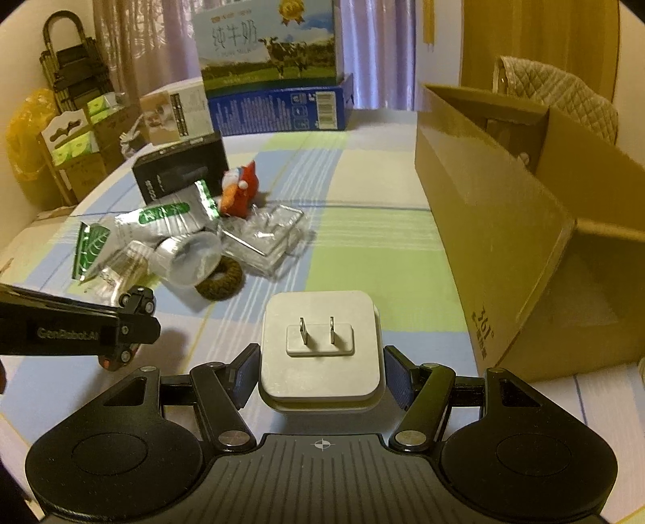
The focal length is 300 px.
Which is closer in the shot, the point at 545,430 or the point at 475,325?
the point at 545,430

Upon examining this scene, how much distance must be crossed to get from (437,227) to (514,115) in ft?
0.760

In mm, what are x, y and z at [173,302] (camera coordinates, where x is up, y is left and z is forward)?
(-21, 135, 252)

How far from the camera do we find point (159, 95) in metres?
0.512

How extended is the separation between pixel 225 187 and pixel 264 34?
0.344m

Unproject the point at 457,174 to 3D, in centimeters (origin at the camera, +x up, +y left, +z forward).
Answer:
(8.5, -10.9, 21.6)

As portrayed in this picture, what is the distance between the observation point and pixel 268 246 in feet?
0.856

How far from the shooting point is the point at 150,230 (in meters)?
0.296

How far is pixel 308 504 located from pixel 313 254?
0.254m

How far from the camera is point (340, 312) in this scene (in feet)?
0.441

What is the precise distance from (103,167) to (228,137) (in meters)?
0.816

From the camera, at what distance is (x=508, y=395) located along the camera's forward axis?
74mm

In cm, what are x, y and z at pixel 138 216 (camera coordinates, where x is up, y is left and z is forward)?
(7.2, 20.9, 29.4)

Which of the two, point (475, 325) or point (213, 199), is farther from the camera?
point (213, 199)

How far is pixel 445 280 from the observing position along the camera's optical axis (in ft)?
0.824

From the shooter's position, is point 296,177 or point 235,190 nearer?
point 235,190

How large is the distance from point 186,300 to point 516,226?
0.844 ft

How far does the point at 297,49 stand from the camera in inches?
16.89

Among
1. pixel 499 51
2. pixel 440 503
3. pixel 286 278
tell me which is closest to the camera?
pixel 440 503

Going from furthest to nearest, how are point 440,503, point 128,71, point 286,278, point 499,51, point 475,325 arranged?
point 128,71
point 499,51
point 286,278
point 475,325
point 440,503

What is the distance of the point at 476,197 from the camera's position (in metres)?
0.182

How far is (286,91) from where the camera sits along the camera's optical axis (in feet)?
1.602

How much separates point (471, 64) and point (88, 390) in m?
0.883
